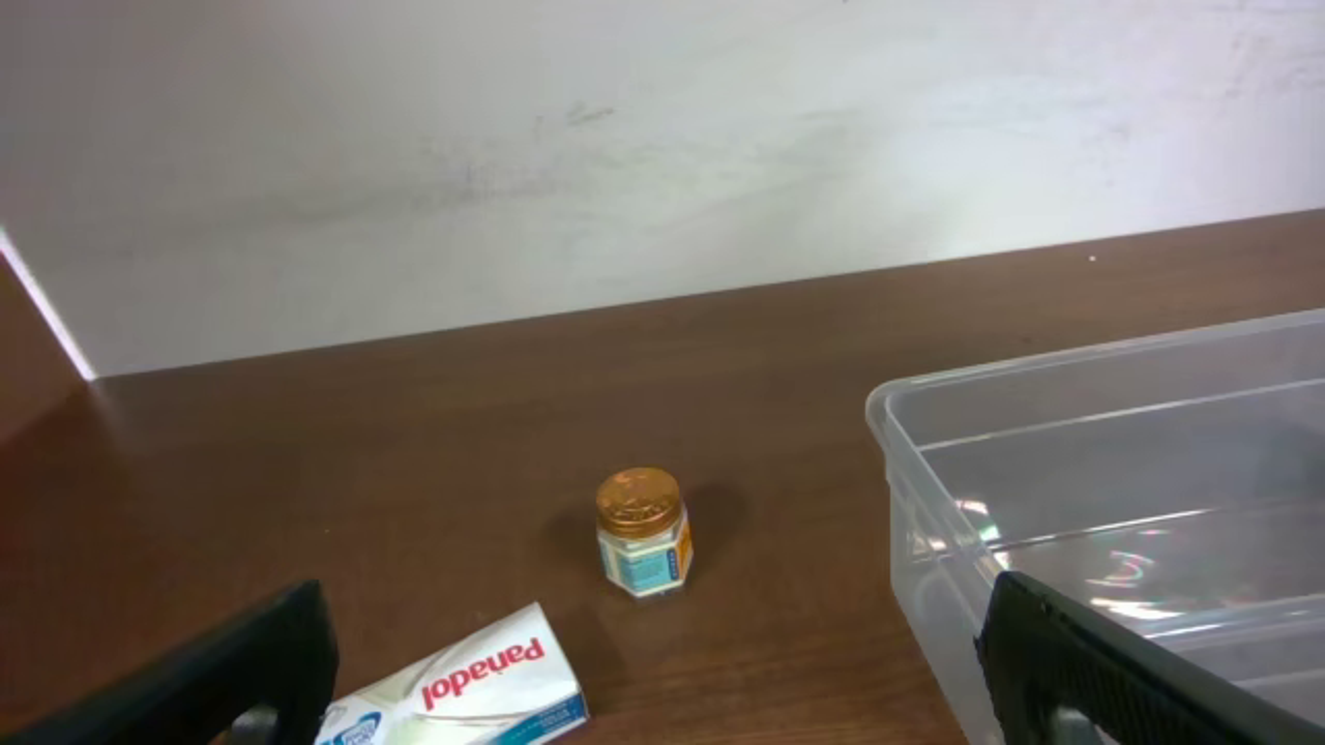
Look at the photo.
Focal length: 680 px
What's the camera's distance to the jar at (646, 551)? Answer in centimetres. 30.8 centimetres.
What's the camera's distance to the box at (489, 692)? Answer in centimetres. 25.9 centimetres.
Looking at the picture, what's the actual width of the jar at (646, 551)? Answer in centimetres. I'd say 4.3 centimetres.
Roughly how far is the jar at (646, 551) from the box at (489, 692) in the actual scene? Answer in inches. It's about 3.5 inches.
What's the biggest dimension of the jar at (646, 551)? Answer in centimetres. Approximately 6.0 centimetres.
